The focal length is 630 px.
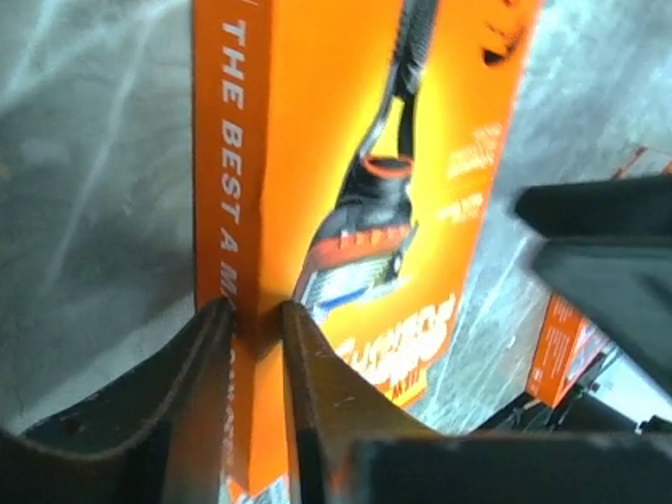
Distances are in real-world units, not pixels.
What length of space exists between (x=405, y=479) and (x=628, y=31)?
33.1 cm

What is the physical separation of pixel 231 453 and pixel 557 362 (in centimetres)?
34.1

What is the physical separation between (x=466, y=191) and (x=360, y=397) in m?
0.112

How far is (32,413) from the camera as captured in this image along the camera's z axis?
0.136m

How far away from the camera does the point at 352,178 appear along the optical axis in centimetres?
14.4

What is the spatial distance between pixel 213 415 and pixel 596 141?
303 mm

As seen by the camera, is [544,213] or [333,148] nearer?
[333,148]

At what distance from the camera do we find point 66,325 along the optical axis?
0.132 meters

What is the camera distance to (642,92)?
14.77 inches

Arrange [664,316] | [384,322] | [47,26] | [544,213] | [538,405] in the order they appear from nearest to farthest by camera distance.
[47,26], [384,322], [664,316], [544,213], [538,405]

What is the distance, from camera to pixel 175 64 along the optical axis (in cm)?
12.3

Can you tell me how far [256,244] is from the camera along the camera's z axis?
13.1 cm

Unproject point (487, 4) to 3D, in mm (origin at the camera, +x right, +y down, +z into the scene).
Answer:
(36, -59, 150)

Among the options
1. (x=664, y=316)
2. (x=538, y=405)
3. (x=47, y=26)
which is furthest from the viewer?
(x=538, y=405)

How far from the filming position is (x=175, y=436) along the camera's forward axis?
0.072 metres

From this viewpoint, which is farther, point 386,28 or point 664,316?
point 664,316

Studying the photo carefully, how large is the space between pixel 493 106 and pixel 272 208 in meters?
0.080

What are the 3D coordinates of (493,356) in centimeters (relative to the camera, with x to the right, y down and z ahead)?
(9.5, 6.3, 39.1)

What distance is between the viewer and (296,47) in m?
0.113

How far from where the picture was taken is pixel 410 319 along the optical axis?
0.663 feet

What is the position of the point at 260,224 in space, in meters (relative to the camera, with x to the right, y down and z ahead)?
(-0.016, -0.006, 0.129)

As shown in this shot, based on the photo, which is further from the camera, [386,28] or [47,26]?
[386,28]
